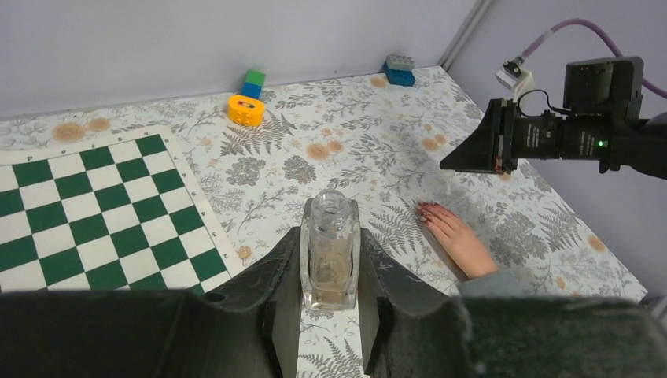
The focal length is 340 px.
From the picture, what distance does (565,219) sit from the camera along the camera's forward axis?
2.381 feet

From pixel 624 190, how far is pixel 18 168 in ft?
3.44

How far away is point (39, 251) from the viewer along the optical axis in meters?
0.40

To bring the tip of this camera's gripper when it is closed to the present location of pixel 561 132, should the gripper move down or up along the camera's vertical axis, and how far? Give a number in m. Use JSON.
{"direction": "up", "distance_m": 0.094}

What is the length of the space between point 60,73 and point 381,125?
0.55 m

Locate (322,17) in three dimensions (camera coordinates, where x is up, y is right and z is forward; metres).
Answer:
(0.328, -0.023, 0.632)

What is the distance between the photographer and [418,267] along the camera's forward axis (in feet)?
1.80

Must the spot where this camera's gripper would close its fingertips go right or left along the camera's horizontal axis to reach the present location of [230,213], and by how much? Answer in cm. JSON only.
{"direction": "left", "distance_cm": 15.3}

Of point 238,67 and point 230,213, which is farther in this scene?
point 238,67

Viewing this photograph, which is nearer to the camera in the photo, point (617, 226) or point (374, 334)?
point (374, 334)

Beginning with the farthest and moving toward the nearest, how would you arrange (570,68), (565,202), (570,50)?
(565,202), (570,50), (570,68)

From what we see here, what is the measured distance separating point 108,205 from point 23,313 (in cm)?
50.5

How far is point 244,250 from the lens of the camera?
47.7 cm

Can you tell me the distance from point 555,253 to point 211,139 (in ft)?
2.24

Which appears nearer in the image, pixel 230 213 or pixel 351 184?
pixel 230 213

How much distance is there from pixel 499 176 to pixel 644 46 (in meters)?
0.33

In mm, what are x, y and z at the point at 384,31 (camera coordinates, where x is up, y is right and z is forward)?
(355, 108, 741)

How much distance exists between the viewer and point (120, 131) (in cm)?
52.7

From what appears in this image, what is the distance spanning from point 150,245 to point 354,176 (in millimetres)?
343

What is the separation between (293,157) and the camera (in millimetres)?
599

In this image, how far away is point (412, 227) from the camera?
1.935 ft

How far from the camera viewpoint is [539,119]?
436mm

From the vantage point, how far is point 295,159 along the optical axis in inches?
23.59

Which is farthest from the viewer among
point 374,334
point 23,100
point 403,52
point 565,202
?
point 403,52

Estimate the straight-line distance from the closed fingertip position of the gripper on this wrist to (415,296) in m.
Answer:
0.08

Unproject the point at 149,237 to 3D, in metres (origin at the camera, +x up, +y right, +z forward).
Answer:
(-0.060, -0.248, 0.447)

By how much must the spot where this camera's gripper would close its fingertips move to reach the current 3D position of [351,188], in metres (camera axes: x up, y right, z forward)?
(0.026, 0.031, 0.450)
